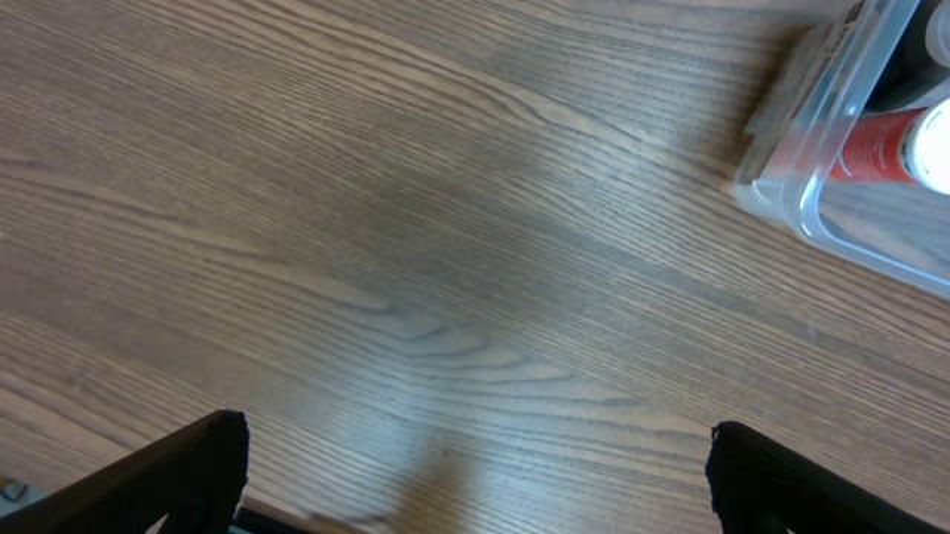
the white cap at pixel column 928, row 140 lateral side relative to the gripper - Right
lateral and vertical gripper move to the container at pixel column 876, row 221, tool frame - 24.7 centimetres to the right / 3.1 centimetres down
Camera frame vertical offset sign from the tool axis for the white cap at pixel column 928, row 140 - Up
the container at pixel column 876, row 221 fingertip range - 32.4 centimetres
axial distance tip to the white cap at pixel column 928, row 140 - 9.2 centimetres
